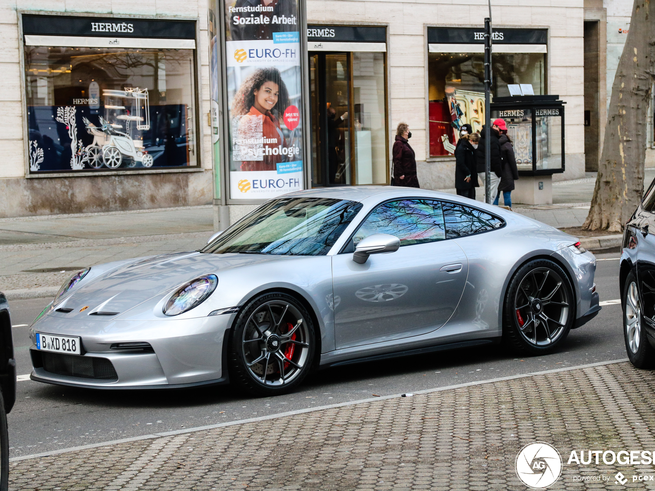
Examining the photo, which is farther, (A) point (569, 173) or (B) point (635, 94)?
(A) point (569, 173)

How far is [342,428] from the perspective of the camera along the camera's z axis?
4841 millimetres

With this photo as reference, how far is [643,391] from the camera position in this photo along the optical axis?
5.45 m

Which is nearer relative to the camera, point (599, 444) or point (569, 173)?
point (599, 444)

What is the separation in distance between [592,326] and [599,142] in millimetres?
21811

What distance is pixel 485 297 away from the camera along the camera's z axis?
6.64 meters

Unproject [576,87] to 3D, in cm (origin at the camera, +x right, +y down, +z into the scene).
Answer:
(716, -454, 2638)

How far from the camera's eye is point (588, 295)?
7187 mm

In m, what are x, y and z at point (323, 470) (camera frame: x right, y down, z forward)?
(-0.02, 1.03, 4.19)

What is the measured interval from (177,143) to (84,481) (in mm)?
17778

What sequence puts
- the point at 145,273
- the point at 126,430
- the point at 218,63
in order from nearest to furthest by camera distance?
the point at 126,430 < the point at 145,273 < the point at 218,63

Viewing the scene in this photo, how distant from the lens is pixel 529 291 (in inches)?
273

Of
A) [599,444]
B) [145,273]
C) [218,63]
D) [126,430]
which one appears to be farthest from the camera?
[218,63]

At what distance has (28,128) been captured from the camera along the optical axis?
19.5m

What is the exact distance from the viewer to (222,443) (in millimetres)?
4699

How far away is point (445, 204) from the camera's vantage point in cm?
691

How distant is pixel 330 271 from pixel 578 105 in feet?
72.7

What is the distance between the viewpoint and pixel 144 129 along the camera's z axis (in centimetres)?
2099

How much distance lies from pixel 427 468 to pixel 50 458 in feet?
6.17

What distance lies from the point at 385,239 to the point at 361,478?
2316 millimetres

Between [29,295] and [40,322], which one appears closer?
[40,322]

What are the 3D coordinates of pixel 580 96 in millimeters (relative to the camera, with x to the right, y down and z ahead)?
(7322, -4316, 26568)

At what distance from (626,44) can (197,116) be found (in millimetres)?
10402
